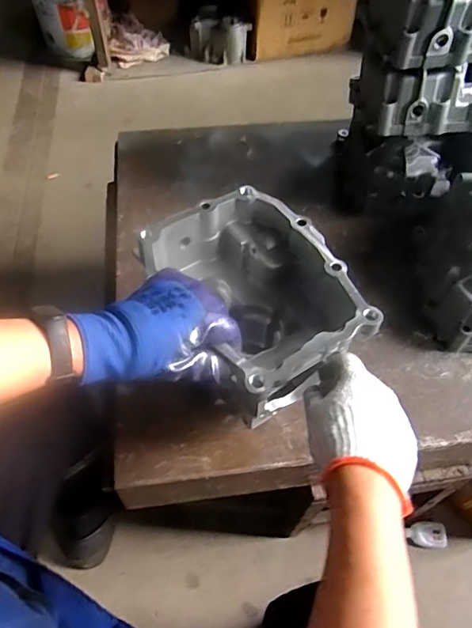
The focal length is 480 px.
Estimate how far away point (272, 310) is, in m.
0.481
